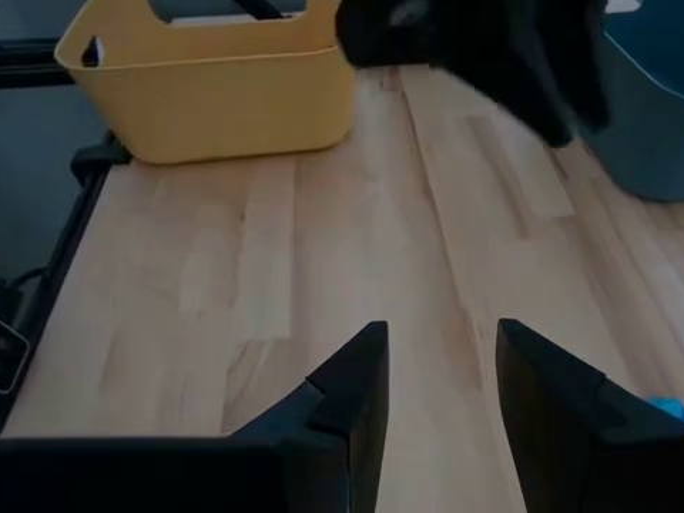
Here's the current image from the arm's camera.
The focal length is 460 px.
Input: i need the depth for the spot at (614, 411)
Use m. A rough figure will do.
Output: 0.06
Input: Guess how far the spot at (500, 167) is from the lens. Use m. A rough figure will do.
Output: 0.48
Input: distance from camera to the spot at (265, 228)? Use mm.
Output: 446
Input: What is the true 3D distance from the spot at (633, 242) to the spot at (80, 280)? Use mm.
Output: 493
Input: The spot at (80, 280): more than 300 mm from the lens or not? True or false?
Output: True
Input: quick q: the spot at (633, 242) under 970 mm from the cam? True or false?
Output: True
